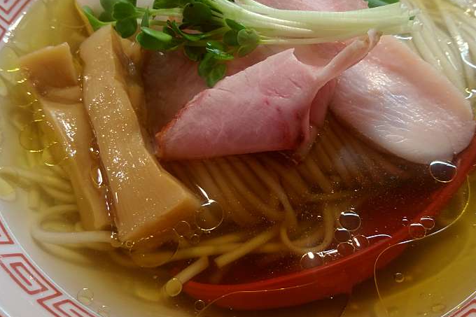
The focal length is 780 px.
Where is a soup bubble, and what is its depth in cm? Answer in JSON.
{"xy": [209, 215], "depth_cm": 26.3}
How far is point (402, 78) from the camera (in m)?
0.27
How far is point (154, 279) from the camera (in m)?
0.26
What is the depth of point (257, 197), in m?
0.27
